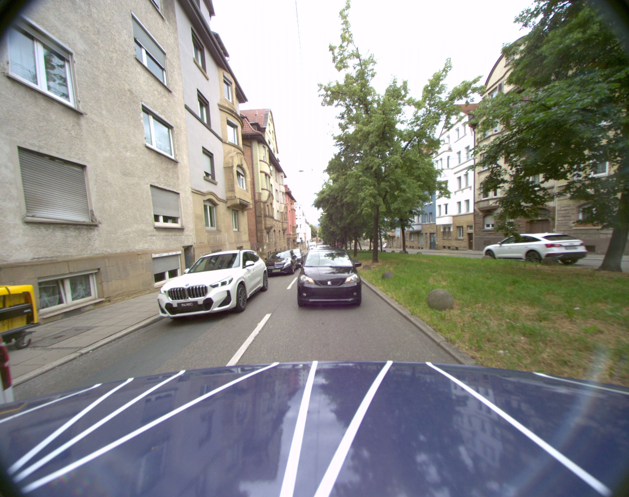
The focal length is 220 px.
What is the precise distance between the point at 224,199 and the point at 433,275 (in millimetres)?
13919

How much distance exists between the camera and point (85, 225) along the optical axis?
21.0 feet

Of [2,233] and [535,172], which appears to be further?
[535,172]

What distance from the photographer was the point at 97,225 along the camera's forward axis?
22.0ft

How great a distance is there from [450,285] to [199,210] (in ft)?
40.8

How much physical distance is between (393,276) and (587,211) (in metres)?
5.41

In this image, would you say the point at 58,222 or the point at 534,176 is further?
the point at 534,176

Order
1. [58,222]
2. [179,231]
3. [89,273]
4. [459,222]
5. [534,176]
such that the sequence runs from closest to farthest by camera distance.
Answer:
[58,222]
[89,273]
[534,176]
[179,231]
[459,222]

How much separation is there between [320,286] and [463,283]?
4.37 m

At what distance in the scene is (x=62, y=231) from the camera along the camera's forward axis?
576 cm

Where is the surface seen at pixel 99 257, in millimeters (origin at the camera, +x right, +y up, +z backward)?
(-6556, -203, -6682)

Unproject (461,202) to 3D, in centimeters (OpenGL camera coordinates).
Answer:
(1874, 622, -2836)

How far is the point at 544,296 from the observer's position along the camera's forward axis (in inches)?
185

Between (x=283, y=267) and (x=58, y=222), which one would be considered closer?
(x=58, y=222)

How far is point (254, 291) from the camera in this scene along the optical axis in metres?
6.97

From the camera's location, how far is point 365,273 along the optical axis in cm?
1067

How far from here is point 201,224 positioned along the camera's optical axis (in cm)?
1254

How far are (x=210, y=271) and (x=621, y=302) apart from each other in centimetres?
937

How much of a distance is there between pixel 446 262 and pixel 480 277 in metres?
5.37

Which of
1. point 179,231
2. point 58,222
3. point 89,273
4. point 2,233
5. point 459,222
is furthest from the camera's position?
point 459,222

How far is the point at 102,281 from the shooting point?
21.9 ft

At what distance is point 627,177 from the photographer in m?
5.42

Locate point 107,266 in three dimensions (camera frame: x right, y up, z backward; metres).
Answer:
(-6.44, -0.47, -6.84)
